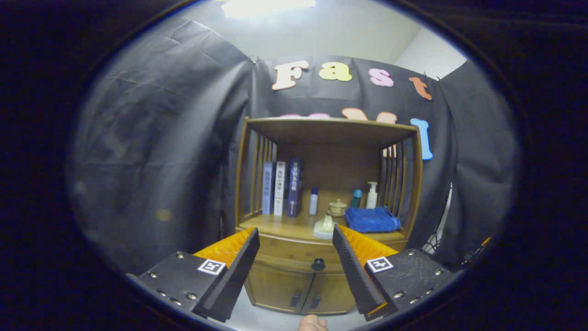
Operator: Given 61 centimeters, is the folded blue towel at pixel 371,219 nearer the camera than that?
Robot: Yes
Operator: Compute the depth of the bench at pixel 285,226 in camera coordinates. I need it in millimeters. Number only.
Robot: 490
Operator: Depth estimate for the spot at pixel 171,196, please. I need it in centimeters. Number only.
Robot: 43.3
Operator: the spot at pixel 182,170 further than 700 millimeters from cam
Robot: No
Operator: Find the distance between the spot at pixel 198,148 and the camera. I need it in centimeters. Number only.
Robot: 57.5
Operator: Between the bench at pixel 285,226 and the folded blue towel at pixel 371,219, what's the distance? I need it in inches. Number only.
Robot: 11.8
